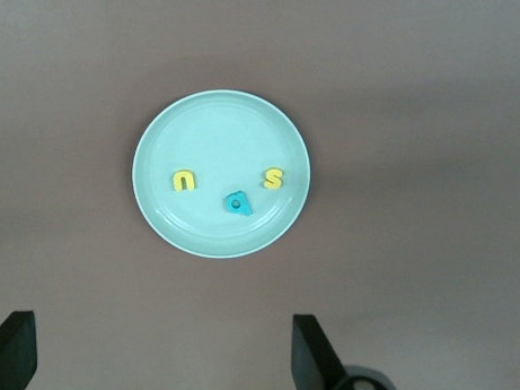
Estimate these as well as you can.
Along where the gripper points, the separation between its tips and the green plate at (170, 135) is 34.0 centimeters.
